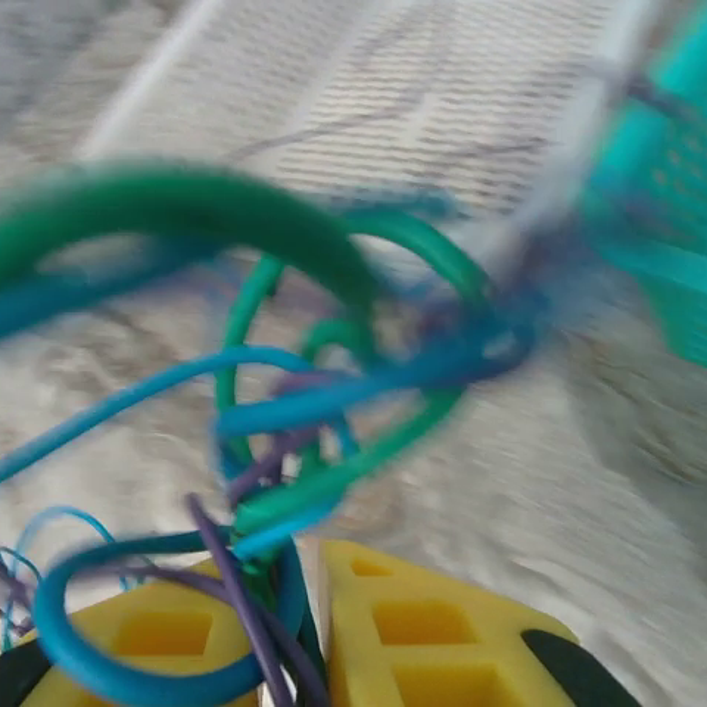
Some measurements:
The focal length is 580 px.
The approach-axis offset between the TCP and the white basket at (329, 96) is 408 mm.
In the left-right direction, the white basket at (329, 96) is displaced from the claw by 33 mm to the right.
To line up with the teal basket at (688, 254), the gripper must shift right.
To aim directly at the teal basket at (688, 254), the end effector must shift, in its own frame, up.
